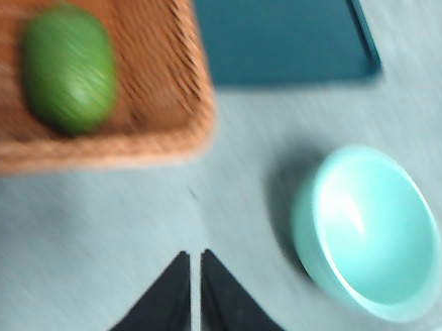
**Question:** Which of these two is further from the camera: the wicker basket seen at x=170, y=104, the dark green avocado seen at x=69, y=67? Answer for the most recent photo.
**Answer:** wicker basket

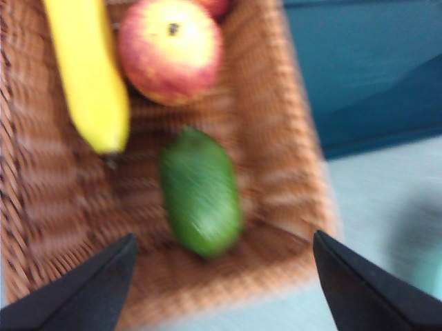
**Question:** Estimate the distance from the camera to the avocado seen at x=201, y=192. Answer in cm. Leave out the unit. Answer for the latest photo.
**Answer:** 19.9

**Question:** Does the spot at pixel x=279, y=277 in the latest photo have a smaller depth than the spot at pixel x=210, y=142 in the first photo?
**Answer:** Yes.

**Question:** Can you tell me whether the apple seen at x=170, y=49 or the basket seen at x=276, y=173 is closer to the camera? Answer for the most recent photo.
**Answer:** apple

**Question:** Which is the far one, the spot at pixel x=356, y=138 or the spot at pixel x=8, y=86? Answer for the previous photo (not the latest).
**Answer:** spot at pixel x=356, y=138

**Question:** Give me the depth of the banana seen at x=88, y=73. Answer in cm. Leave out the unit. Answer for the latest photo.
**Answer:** 20.6

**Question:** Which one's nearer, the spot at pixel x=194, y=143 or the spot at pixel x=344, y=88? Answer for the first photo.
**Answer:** spot at pixel x=194, y=143

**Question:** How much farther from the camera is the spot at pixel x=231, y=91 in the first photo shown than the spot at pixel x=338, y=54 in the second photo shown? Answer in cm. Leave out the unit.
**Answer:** 7.2

